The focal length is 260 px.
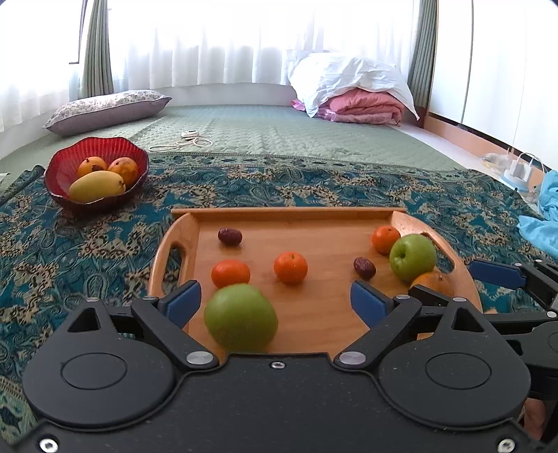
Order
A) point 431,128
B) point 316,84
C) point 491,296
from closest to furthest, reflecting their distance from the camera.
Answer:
point 491,296, point 316,84, point 431,128

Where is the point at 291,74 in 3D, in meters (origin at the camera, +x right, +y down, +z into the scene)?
(0.084, -0.901, 1.432)

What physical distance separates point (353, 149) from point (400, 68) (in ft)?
4.05

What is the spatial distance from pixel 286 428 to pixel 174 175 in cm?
52.4

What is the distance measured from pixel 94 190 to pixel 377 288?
1.465 feet

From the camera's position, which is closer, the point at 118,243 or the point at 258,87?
the point at 118,243

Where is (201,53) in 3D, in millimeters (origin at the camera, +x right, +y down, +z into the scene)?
(-474, -1036, 1329)

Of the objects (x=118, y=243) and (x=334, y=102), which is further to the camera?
(x=334, y=102)

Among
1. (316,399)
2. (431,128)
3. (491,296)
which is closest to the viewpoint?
(316,399)

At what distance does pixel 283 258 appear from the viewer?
0.27 metres

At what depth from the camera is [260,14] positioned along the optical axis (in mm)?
1235

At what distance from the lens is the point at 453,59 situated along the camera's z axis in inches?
42.93

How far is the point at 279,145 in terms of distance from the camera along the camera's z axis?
79.0 centimetres

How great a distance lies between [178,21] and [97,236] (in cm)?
156.2

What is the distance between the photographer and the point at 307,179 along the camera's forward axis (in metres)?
0.54

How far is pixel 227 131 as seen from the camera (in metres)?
0.89

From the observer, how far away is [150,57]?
1276 mm

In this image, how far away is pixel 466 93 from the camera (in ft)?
3.50

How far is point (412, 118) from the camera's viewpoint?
5.142ft

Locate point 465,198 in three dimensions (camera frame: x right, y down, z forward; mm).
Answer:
(496, -55, 556)

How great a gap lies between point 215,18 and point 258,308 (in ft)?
5.58

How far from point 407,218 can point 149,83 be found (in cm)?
167.9
